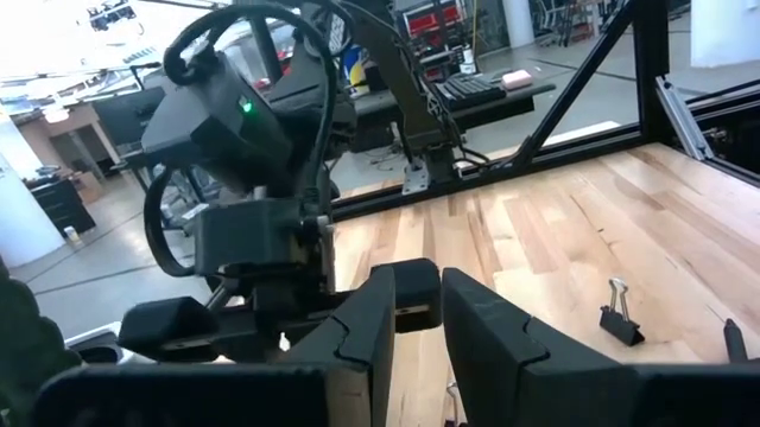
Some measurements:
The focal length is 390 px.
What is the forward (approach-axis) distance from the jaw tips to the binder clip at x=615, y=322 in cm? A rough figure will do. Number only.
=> 18
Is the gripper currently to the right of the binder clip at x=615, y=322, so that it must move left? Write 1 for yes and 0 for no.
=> 0
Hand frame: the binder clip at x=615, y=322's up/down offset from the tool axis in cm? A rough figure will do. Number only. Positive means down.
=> 14
